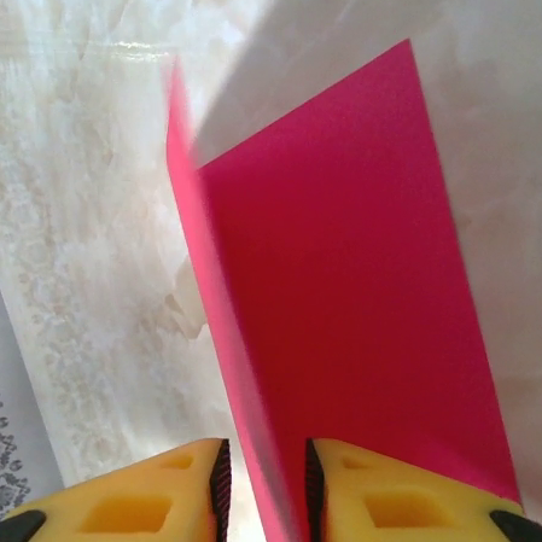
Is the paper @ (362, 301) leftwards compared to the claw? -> no
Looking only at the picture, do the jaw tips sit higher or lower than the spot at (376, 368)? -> The jaw tips are lower in the picture.
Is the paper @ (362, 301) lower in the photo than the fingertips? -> No.
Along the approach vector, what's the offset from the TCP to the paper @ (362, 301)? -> About 2.5 cm, forward only.
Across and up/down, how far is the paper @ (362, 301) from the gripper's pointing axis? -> Shift 2.1 cm right and 2.2 cm up.
